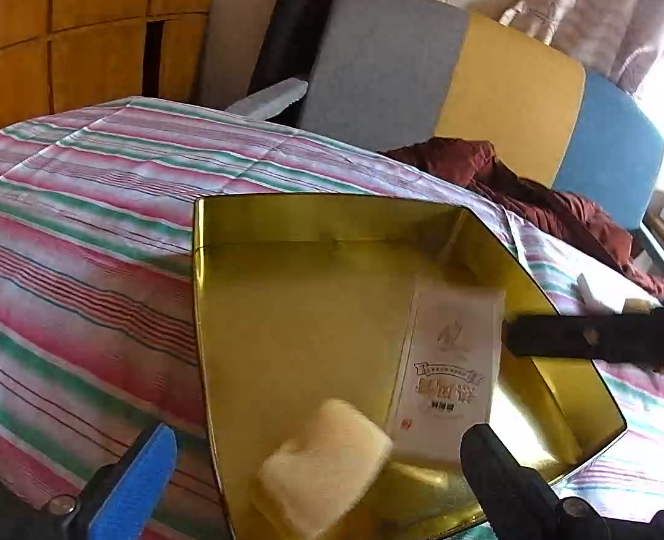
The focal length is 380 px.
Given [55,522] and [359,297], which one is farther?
[359,297]

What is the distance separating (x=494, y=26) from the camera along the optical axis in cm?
84.4

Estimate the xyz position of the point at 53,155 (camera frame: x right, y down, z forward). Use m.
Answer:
(-0.400, -0.184, 0.428)

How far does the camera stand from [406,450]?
0.520 feet

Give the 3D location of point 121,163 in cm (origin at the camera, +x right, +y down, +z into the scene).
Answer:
(-27.3, -14.9, 43.1)

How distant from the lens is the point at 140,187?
391 mm

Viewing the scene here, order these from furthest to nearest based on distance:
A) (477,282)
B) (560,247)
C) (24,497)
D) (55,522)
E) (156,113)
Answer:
(156,113) > (560,247) > (477,282) > (24,497) > (55,522)

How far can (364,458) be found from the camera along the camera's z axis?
5.30 inches

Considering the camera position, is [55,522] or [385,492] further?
[385,492]

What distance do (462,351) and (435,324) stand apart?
0.02m

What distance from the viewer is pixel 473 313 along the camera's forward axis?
19.6 centimetres

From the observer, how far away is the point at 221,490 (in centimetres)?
13.3

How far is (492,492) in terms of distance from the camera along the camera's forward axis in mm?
80

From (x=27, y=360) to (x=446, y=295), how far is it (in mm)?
280

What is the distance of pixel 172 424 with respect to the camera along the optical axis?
196 mm

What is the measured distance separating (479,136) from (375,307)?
0.86m

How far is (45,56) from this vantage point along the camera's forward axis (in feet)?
1.84

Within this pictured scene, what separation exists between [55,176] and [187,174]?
0.18 meters

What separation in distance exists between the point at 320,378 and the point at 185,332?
0.10m

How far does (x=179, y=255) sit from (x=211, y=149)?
239 mm

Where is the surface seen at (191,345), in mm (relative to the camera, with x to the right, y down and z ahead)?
(-97, 51, 244)

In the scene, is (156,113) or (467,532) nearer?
(467,532)

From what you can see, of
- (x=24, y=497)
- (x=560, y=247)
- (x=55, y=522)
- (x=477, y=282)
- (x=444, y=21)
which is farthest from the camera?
(x=444, y=21)
